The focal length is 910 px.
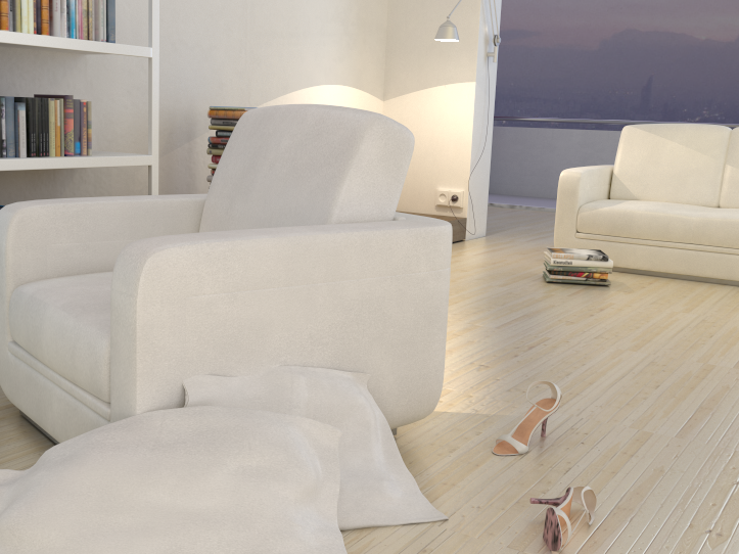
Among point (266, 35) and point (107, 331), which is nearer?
point (107, 331)

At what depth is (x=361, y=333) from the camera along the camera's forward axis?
6.92 ft

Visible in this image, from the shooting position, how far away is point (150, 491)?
63.5 inches

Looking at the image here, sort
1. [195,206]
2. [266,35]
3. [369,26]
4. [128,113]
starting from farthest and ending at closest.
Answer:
[369,26] → [266,35] → [128,113] → [195,206]

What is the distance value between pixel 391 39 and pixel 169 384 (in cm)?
507

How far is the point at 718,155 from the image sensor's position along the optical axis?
5542mm

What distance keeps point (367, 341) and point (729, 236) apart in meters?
3.45

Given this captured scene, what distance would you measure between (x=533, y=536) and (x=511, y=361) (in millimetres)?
1387

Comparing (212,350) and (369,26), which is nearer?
(212,350)

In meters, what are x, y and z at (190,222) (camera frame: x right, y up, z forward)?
(-0.53, 0.16, 2.65)

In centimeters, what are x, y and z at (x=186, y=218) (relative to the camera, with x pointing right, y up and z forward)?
(-54, 17, 264)

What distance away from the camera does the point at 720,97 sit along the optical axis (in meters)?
13.3

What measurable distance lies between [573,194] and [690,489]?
3370 mm

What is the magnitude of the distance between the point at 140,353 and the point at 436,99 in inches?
192

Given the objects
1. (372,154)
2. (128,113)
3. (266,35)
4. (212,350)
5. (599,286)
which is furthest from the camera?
(266,35)

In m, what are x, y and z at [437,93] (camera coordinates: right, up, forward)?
(0.47, 1.28, 6.34)

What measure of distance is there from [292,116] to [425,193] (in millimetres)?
4099

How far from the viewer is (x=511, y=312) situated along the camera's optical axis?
13.3 feet

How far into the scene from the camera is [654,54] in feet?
42.6

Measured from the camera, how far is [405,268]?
7.12 ft

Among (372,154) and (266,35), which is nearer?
(372,154)

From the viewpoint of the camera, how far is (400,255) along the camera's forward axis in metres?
2.15

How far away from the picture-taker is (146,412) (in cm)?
177
